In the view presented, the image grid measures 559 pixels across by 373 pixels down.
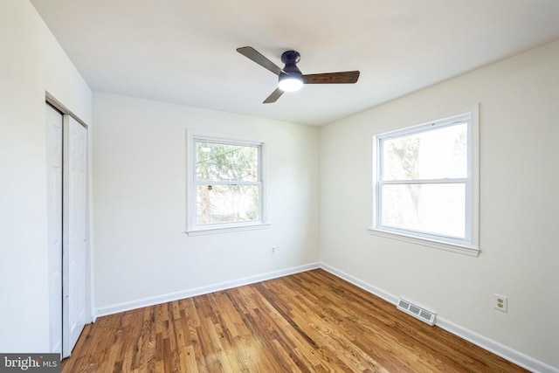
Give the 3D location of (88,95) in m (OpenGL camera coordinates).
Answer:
(-1.98, 0.94, -2.36)

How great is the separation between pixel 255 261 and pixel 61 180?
7.97ft

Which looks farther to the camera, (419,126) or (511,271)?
(419,126)

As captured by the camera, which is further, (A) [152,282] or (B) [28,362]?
(A) [152,282]

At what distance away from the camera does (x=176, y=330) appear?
7.42 feet

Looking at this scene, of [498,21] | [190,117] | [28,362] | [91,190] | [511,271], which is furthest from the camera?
[190,117]

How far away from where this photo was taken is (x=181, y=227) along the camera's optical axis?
2920 mm

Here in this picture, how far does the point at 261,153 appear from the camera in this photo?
3584 millimetres

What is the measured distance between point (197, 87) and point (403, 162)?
2.55m

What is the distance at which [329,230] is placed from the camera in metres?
3.82

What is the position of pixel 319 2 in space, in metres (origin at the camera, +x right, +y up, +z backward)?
(0.23, 1.06, -1.31)

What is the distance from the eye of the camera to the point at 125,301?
261 cm

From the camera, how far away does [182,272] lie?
115 inches

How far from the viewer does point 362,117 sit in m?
3.21

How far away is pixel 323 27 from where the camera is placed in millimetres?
1511

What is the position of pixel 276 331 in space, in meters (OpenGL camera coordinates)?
(-0.03, -1.43, -2.25)

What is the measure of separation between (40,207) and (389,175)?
3335mm

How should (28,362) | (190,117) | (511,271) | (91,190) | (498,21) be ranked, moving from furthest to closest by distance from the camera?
(190,117) > (91,190) > (511,271) > (498,21) > (28,362)

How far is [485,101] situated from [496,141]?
1.21 ft

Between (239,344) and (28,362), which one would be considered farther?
(239,344)

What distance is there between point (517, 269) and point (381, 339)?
127cm

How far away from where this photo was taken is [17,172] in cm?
117

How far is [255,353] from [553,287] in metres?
2.34
